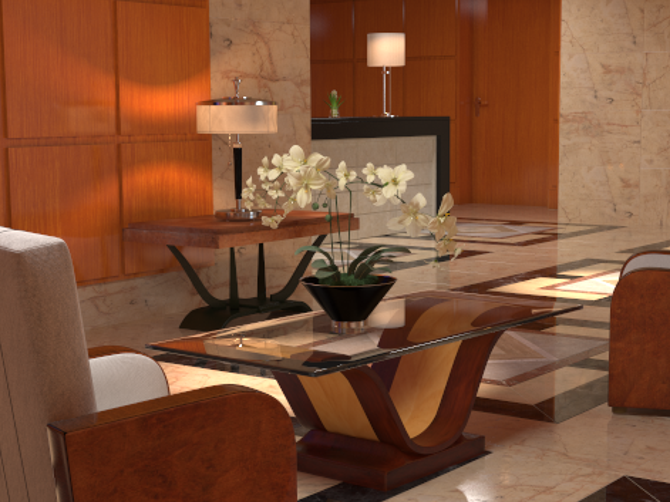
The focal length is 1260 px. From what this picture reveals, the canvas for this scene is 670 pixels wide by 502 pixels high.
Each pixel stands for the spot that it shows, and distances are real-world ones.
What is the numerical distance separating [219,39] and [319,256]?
3.09m

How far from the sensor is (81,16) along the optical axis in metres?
6.92

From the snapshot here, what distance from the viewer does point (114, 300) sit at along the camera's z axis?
7.31 meters

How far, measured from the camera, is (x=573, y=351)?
637 cm

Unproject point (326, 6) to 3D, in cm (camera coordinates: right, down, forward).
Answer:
(-11, -329, 1708)

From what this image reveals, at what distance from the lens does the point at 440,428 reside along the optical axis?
4.40m

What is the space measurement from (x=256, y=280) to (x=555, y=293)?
1.99m

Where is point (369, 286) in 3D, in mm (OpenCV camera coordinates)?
(113, 118, 4165)

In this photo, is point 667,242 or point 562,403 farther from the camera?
point 667,242

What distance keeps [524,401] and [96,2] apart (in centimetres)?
338

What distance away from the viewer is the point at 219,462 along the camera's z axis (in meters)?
2.80

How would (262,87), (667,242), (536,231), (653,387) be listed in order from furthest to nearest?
(536,231) → (667,242) → (262,87) → (653,387)

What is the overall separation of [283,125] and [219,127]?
1563mm

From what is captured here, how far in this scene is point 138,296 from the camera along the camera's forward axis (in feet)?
24.5

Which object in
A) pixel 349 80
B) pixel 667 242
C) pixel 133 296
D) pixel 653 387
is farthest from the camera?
pixel 349 80

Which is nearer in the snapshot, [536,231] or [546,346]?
[546,346]

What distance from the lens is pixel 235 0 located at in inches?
314

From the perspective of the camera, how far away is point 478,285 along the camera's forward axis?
8815 millimetres

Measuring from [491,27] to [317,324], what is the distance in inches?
482

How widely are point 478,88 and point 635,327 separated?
37.8 feet

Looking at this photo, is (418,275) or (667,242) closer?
(418,275)

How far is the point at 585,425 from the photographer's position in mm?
4880

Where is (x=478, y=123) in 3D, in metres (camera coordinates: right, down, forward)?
(1.85, -1.64, 16.25)
